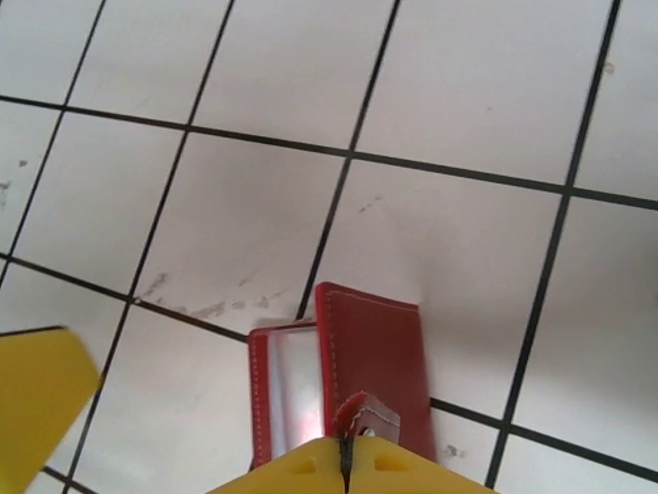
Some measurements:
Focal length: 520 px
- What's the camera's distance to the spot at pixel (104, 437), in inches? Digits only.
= 10
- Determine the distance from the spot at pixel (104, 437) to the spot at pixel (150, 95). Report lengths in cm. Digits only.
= 19
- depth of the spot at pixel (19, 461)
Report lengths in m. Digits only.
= 0.10
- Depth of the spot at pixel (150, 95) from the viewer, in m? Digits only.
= 0.31
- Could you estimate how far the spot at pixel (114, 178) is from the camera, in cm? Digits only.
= 30
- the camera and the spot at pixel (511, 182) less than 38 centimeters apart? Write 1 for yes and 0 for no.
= 1
